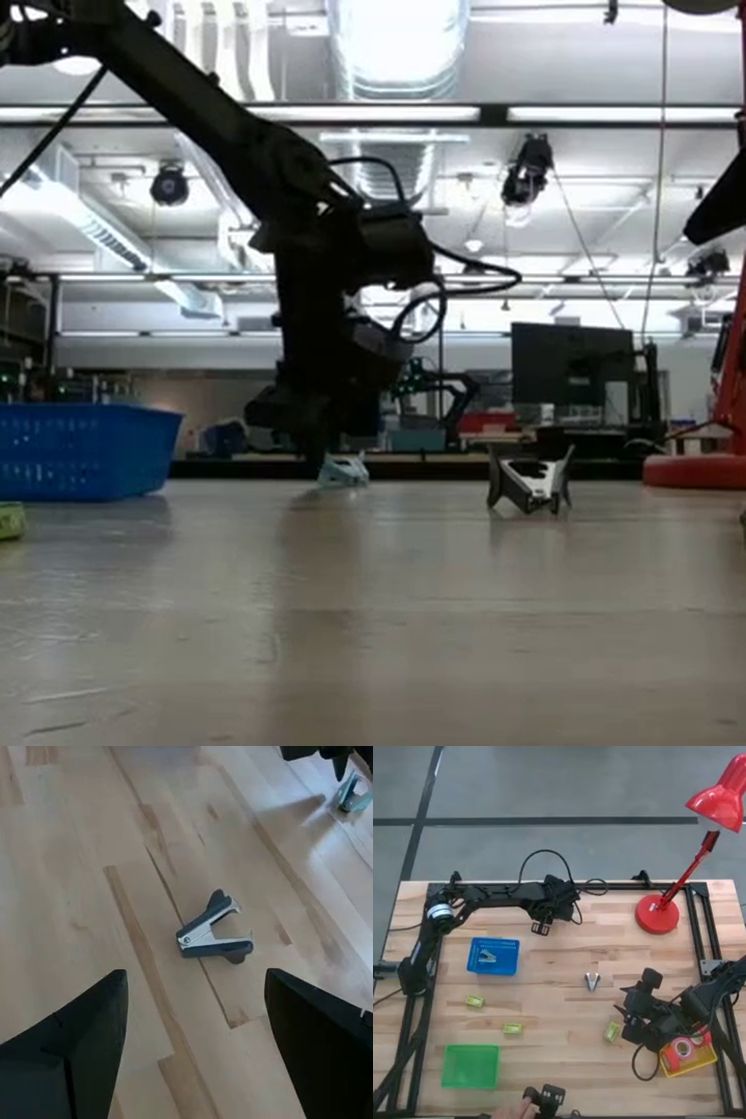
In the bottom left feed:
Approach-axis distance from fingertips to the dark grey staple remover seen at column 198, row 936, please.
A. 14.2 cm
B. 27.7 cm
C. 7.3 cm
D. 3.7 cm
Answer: A
